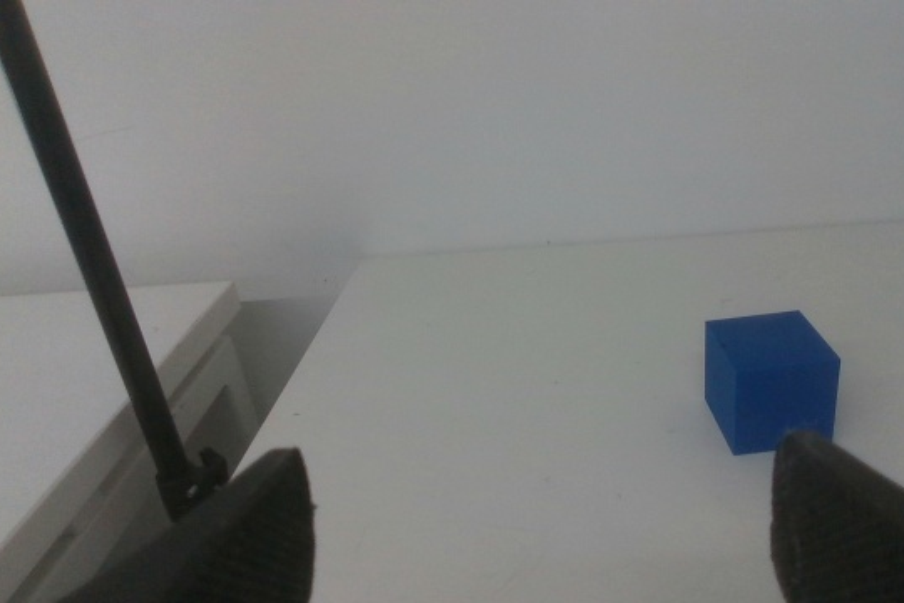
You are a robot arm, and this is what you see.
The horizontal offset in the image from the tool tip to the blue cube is 11.5cm right.
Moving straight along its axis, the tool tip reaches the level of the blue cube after 22.6cm.
